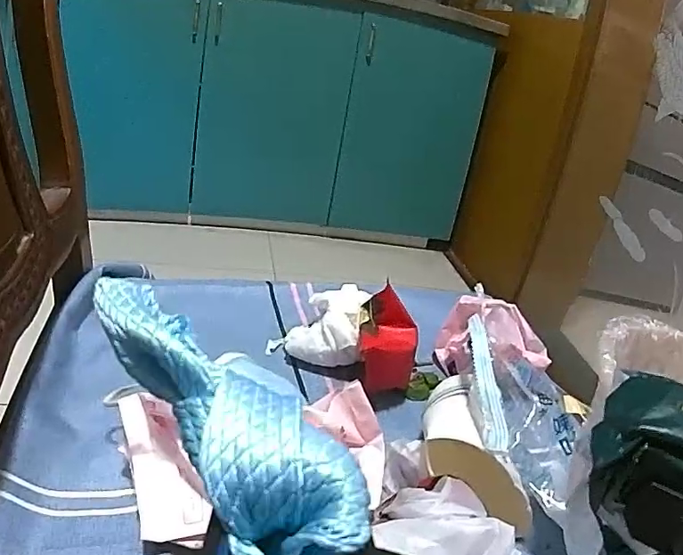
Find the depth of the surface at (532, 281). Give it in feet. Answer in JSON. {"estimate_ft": 4.4}
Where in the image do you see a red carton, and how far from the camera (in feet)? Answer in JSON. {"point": [386, 348], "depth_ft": 1.1}
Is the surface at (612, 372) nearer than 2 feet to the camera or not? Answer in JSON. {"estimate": true}
